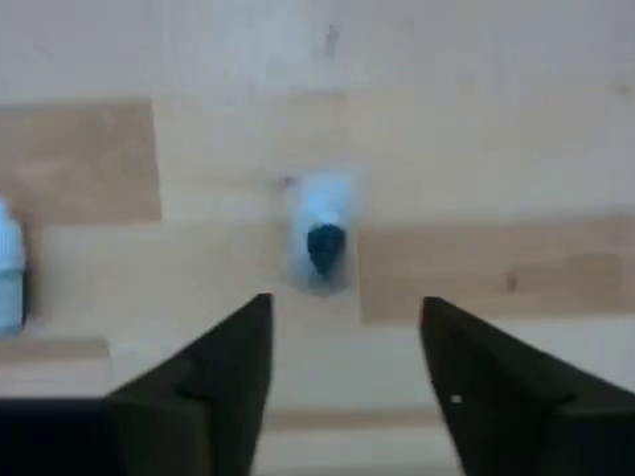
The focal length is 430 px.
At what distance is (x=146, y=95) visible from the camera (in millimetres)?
157

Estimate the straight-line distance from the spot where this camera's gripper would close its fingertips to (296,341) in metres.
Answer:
0.066

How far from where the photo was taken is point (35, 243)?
163 millimetres

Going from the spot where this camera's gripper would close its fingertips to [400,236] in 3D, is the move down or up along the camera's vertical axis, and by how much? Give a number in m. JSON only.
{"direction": "up", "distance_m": 0.020}

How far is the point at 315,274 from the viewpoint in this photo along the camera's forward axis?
0.167 metres

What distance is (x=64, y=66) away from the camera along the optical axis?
15.5 centimetres

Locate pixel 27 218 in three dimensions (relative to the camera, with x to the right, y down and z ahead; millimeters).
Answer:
(-111, -7, 162)

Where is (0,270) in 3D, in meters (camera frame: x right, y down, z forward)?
(-0.112, 0.011, 0.149)

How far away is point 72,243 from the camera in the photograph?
0.537ft

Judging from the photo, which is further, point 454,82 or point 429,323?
point 454,82

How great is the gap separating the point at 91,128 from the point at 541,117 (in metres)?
0.166

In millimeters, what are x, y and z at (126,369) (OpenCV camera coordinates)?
(-77, 53, 170)

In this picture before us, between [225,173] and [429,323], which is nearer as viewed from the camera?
[429,323]

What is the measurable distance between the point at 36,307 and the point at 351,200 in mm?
130

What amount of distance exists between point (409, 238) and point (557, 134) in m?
0.067

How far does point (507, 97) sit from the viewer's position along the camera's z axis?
0.521 ft

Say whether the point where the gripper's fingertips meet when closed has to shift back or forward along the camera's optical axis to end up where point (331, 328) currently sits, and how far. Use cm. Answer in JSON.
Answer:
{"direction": "forward", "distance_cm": 6.0}

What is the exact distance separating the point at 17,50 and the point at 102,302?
97 millimetres

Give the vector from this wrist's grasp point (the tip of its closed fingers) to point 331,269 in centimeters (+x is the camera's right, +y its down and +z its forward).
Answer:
(-0.3, -0.7, 5.7)

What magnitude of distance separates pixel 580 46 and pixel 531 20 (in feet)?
0.067

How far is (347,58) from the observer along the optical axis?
15.6cm

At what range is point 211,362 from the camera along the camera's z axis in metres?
0.069

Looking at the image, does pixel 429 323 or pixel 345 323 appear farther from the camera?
pixel 345 323

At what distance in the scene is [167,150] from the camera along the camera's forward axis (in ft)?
0.523
